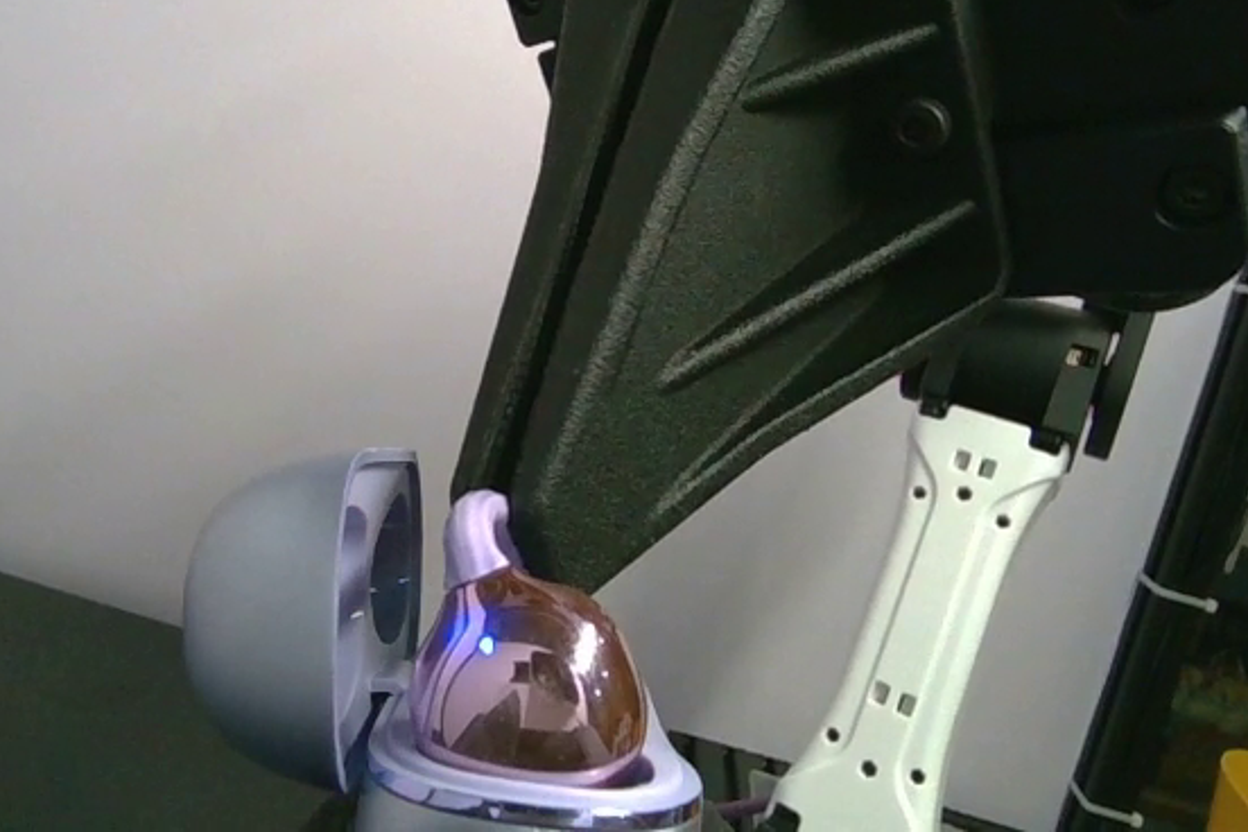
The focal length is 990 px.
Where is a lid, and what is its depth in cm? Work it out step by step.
Pixel: (304, 570)
Opposite edges: (294, 776), (307, 462)
Span in pixels = sqrt((307 - 294)^2 + (776 - 462)^2) = 314 px
True span ≈ 2.5 cm
Distance = focal length * true span / span in pixels = 990 * 2.5 / 314 = 7.9 cm
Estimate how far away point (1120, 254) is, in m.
0.11
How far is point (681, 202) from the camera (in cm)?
9.4
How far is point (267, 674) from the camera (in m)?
0.07
